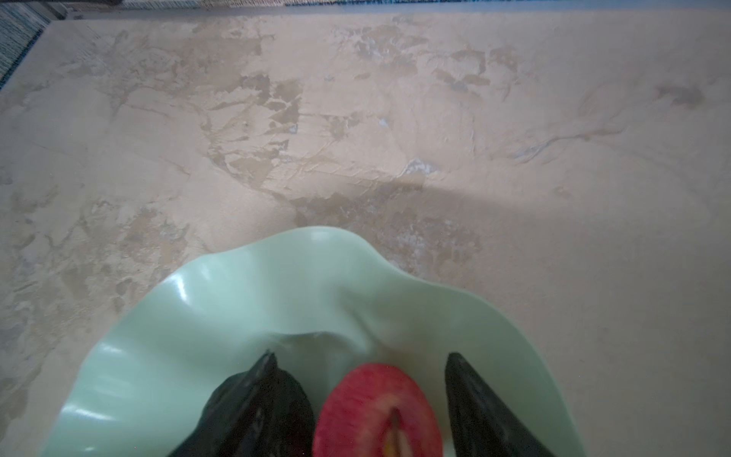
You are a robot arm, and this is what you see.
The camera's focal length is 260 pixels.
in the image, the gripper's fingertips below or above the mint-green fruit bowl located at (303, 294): below
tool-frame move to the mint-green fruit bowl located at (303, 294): left by 27 mm / up by 4 mm / forward by 35 mm
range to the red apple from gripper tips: 19 mm
